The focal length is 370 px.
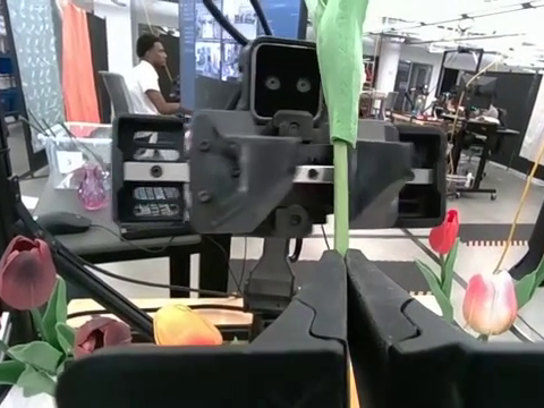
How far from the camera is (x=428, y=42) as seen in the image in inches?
196.79

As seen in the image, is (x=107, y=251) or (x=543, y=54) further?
(x=543, y=54)

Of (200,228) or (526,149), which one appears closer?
(200,228)

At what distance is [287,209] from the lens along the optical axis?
207 mm

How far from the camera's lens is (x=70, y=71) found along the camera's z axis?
398.7 cm

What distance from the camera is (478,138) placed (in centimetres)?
453.0

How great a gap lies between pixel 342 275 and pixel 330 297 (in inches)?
0.49

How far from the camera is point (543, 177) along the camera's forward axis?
4.978 metres

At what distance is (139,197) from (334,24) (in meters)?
0.133

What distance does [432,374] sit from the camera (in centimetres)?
4.5

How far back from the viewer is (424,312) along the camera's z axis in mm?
66

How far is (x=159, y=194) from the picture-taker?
0.204 metres

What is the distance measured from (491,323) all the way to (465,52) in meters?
5.720

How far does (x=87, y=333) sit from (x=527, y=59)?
19.532 feet

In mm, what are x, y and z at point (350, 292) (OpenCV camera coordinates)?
(18, 20, 83)

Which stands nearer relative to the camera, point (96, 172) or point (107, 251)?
point (107, 251)

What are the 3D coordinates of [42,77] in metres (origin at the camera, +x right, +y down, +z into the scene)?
(-2.115, -1.173, 3.606)
